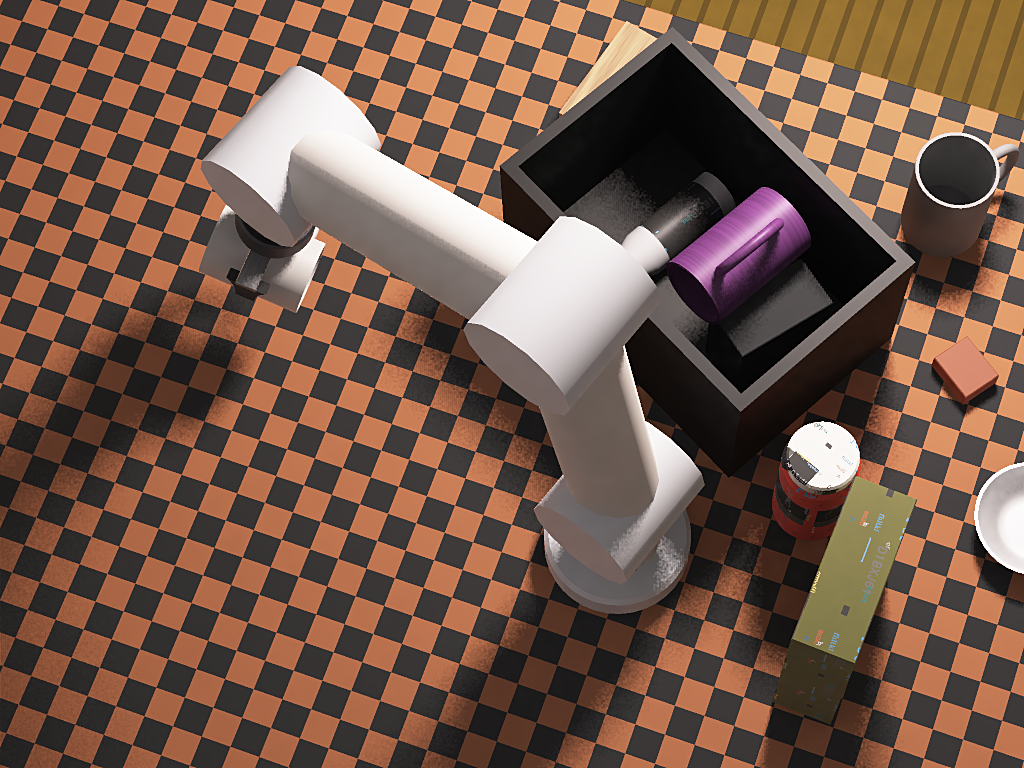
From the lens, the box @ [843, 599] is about one hundred ninety-five centimetres away.
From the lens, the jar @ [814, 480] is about two hundred five centimetres away.
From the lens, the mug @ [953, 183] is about two hundred twenty-eight centimetres away.
